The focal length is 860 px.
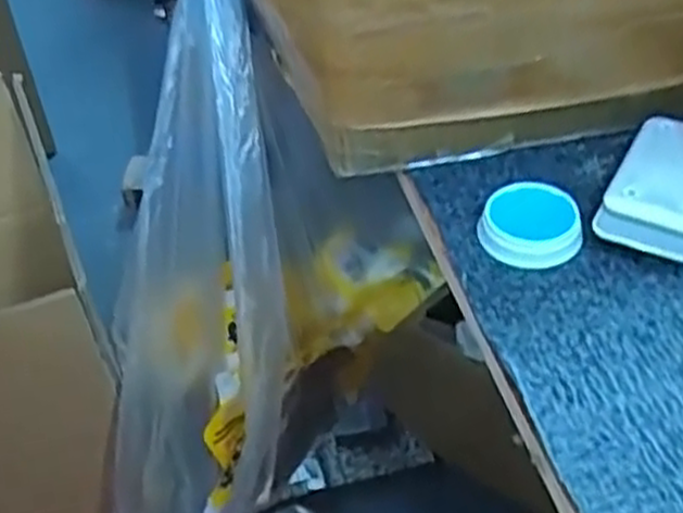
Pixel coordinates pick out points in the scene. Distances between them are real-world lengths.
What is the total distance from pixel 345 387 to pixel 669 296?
0.479m

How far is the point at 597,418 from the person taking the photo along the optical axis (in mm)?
435

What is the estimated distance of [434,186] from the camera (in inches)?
22.33

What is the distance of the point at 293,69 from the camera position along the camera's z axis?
0.587 metres

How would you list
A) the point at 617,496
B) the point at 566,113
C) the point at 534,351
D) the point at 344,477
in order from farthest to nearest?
the point at 344,477 > the point at 566,113 > the point at 534,351 > the point at 617,496

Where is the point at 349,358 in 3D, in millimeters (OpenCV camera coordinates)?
(8, 106, 900)

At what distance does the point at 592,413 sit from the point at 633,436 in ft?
0.073

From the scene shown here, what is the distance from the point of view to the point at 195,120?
2.179ft

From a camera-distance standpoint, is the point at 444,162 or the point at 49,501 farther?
the point at 49,501

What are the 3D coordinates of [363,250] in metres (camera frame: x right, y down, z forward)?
(0.022, -0.006, 0.880)

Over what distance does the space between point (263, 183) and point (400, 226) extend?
0.252 m

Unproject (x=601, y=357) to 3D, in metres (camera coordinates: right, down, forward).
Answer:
(0.140, 0.054, 0.463)

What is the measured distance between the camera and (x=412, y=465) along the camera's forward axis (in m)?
1.163

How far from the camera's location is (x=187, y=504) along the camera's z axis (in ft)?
2.838

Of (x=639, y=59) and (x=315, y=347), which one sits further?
(x=315, y=347)

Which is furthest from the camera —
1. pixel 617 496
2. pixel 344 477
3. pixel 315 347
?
pixel 344 477

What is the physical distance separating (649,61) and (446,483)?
27.41 inches

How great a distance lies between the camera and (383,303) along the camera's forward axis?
889 millimetres

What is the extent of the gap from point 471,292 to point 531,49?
155 millimetres

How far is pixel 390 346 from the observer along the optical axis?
109.1 cm

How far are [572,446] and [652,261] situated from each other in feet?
0.466

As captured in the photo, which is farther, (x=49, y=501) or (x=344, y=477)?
(x=344, y=477)

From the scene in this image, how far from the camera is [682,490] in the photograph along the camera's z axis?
0.406 metres
